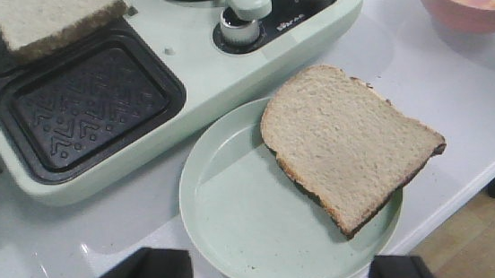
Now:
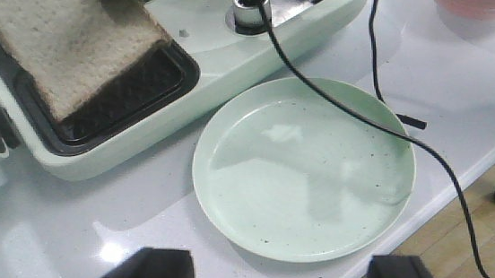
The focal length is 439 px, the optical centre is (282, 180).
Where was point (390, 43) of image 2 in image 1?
[382, 56]
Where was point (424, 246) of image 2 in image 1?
hidden
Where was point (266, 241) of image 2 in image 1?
[253, 268]
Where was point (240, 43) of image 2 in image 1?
[228, 62]
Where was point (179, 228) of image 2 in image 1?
hidden
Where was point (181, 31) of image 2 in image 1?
[167, 49]
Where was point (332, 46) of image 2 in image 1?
[323, 58]
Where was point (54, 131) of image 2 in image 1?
[37, 158]
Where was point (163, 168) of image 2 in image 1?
[150, 188]
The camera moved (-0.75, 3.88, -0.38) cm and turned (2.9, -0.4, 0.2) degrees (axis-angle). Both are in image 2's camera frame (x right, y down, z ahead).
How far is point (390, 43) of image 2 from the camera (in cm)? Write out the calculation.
Match in image 1: (382, 56)
Lens distortion: small
Corrected for the turn = (382, 56) rotated by (-2.9, 0.4, -0.2) degrees = (384, 79)
Disparity in y = 79 - 43 = 36 px
Pixels from centre = 79 - 180 = -101 px
Depth = (focal length * move down - pixels from centre * move ahead) / disparity = (439 * 3.88 - (-101) * (-0.38)) / 36 = (1703.32 - 38.38) / 36 = 1664.94 / 36 = 46.2 cm
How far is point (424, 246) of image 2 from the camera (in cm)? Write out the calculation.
Match in image 1: hidden, so can't triangulate
Depth by eye ~ 116.0 cm
